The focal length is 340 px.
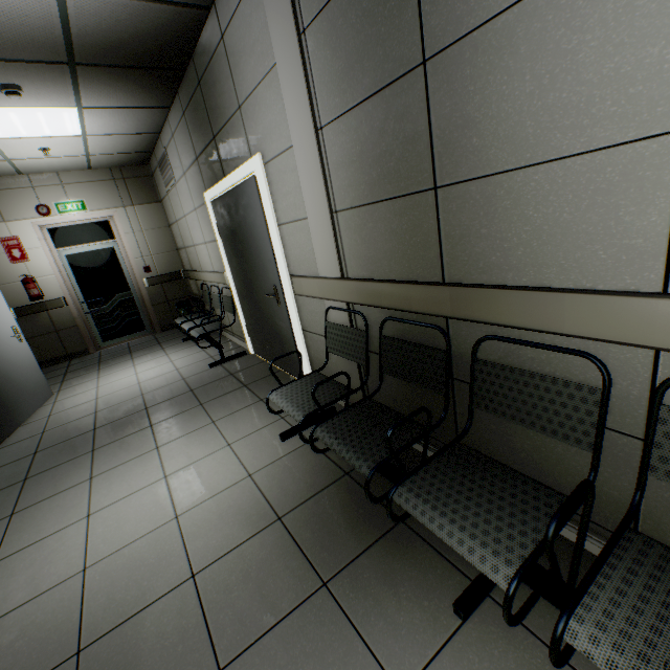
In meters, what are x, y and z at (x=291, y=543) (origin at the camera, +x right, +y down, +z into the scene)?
(-0.23, 1.12, 1.80)

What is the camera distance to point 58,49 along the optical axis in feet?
8.99

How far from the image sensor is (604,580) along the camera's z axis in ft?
3.15

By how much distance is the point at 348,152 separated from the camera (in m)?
1.92

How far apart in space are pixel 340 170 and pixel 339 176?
0.04 meters

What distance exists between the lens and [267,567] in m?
1.69

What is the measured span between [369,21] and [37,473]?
4062 millimetres

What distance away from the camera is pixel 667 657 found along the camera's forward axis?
79 centimetres

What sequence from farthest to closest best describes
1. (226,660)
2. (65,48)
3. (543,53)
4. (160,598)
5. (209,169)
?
(209,169) → (65,48) → (160,598) → (226,660) → (543,53)

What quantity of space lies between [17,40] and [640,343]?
4330mm

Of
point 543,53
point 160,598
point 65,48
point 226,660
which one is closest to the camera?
point 543,53

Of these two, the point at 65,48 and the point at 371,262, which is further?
the point at 65,48

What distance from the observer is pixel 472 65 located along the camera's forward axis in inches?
48.7

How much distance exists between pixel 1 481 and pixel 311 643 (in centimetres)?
322

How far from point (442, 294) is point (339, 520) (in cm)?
136

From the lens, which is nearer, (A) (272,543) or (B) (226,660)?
(B) (226,660)

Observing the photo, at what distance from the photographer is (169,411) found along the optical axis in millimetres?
3576

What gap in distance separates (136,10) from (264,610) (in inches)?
155

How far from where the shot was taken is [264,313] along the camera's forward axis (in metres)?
3.87

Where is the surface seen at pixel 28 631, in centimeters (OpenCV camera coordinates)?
(-148, 143, 162)

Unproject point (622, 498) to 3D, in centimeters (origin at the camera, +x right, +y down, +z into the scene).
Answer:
(112, 64, 131)

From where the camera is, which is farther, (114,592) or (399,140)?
(114,592)

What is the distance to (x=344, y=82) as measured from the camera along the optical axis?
5.80 feet
